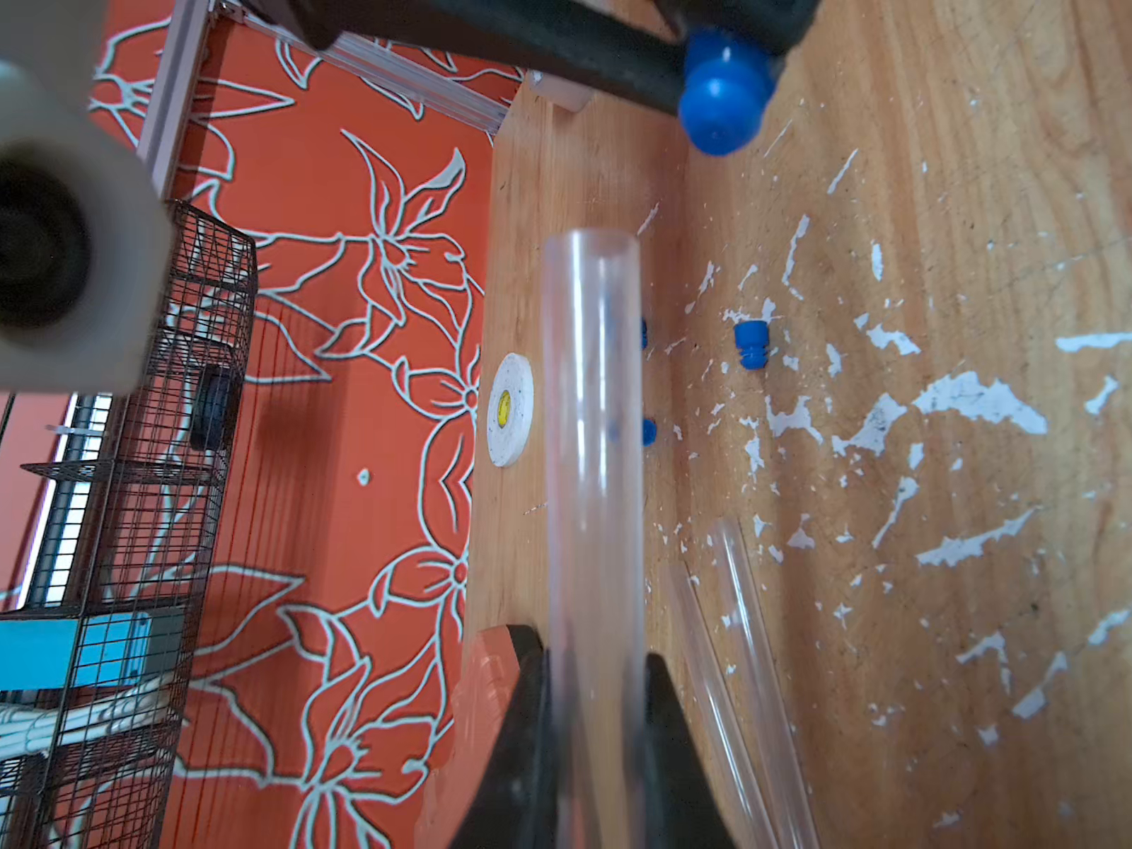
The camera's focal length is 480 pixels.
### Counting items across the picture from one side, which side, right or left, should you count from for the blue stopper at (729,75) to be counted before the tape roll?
right

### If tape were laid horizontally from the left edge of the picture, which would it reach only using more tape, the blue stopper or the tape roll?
the blue stopper

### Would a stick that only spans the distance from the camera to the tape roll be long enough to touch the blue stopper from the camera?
yes

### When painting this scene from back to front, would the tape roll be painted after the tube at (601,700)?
no

